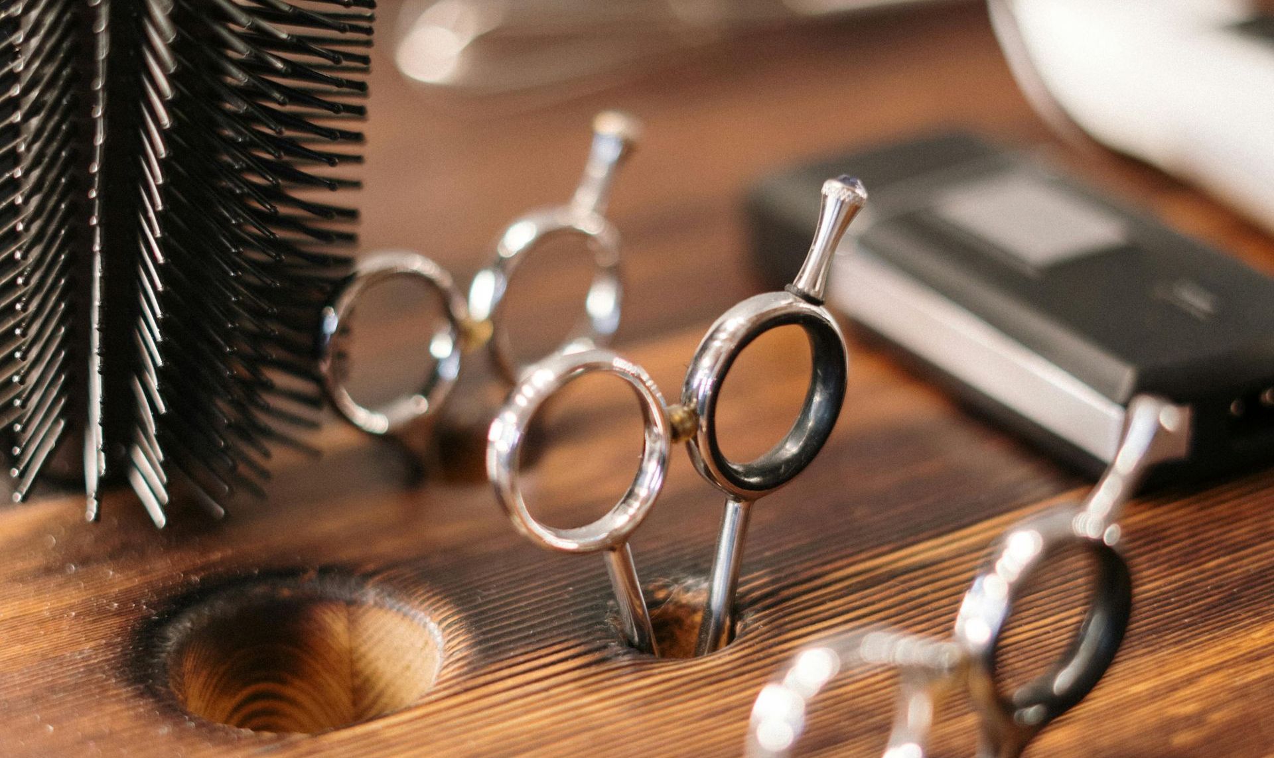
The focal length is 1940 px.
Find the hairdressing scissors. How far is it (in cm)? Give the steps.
Position in the image: (693, 430)
Edge pixels: (578, 552), (865, 193)
Apparent span = sqrt((865 - 578)**2 + (552 - 193)**2) = 460 px
True span ~ 7.0 cm
Depth = focal length * true span / apparent span = 1940 * 7.0 / 460 = 29.5 cm
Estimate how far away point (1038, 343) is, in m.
0.352
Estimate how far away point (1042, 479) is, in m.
0.352
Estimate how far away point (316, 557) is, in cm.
33.3
